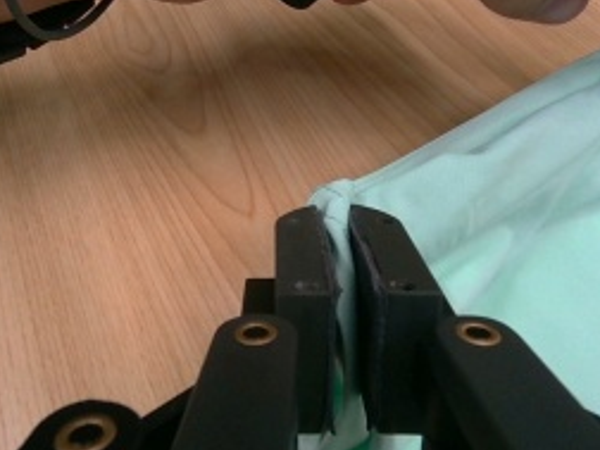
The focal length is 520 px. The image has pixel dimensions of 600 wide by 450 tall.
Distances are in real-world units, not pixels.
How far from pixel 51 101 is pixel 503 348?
0.177 m

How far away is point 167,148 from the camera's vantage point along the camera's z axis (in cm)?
17.4

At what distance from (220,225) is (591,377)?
0.106 metres

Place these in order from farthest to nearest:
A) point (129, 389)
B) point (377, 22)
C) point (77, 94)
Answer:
1. point (377, 22)
2. point (77, 94)
3. point (129, 389)

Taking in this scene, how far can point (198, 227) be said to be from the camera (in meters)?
0.157

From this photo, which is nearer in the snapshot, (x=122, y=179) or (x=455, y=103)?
(x=122, y=179)

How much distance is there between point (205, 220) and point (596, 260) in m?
0.116

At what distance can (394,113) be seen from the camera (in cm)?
18.6

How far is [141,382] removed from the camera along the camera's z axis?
130 mm

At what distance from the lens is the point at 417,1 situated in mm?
226

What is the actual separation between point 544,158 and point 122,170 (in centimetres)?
12.5

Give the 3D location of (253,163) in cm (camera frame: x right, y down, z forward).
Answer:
(-1.5, -2.1, 17.1)

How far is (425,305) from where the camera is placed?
7.8 cm

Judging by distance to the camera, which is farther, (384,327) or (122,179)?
(122,179)

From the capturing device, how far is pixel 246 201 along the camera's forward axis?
6.42 inches

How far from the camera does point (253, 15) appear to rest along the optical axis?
217mm

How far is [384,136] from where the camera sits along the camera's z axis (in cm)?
18.0

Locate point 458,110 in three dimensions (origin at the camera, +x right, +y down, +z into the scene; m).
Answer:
(0.057, -0.041, 0.188)

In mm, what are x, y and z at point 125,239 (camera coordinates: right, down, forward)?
(-52, 4, 154)

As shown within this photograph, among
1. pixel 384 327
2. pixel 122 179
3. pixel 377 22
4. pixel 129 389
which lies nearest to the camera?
pixel 384 327

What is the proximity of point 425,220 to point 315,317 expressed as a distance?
0.163 ft

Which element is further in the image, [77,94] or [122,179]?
[77,94]

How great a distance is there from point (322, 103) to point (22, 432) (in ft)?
0.448
